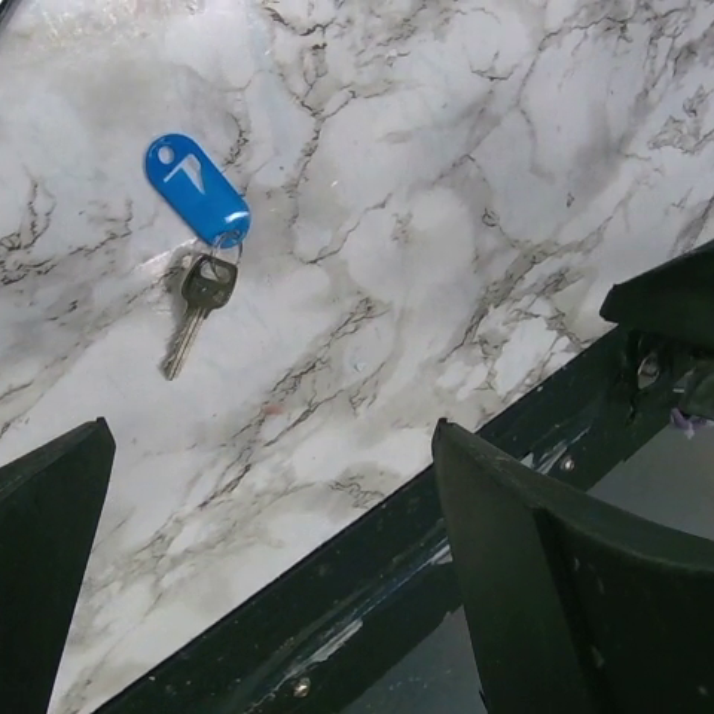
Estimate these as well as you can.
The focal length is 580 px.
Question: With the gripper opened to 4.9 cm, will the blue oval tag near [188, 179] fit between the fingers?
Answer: yes

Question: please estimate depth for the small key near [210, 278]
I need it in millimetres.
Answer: 232 mm

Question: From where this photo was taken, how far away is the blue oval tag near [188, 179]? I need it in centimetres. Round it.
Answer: 22 cm

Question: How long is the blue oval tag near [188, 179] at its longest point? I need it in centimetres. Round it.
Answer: 5 cm

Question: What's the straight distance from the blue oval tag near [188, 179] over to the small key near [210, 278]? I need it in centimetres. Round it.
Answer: 4 cm

